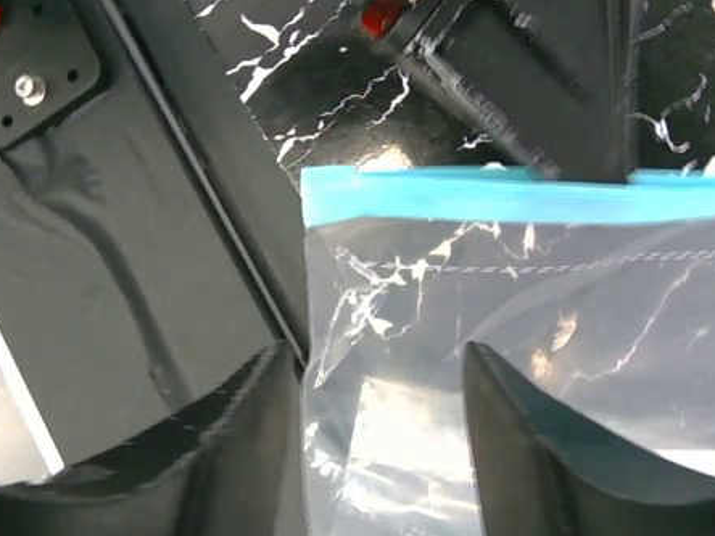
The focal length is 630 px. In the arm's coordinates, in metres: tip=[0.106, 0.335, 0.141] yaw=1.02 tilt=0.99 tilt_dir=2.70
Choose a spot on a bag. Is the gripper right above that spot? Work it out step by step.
Bag: pixel (704, 316)
Going straight down, the gripper lands at: (431, 352)
Error right in the picture ≈ 0.112 m
Error up in the picture ≈ 0.014 m
Picture right, in the arm's axes = (cos(yaw), sin(yaw)) = (cos(1.02), sin(1.02)) = (0.523, 0.852)
Picture up, in the arm's axes = (-sin(yaw), cos(yaw)) = (-0.852, 0.523)
Move = error right × picture right + error up × picture up = 0.112 × (0.523, 0.852) + 0.014 × (-0.852, 0.523) = (0.047, 0.103) m
Target = tip + move = (0.106, 0.335) + (0.047, 0.103) = (0.153, 0.438) m
Length of the move = √(0.047² + 0.103²) = 0.113 m
Lined up (within 0.02 m)? 0.113 ≥ 0.02, so no
